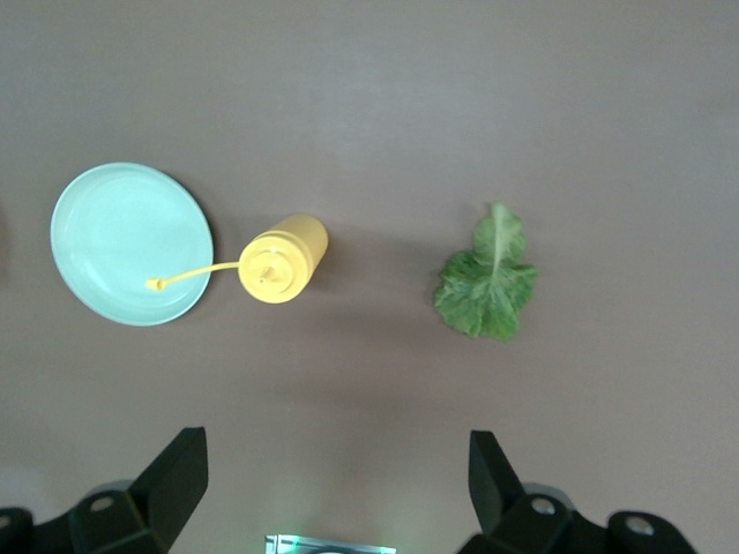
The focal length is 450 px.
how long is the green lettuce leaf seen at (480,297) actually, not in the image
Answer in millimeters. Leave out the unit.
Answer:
158
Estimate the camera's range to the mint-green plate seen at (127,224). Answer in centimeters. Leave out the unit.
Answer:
54.9
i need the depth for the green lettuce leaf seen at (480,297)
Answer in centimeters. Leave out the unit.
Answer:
54.6
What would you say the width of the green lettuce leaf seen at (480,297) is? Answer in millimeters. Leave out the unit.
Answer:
105
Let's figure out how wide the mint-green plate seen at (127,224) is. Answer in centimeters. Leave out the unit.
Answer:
19.7
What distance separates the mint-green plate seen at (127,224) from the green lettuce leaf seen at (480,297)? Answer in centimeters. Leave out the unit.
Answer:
44.4
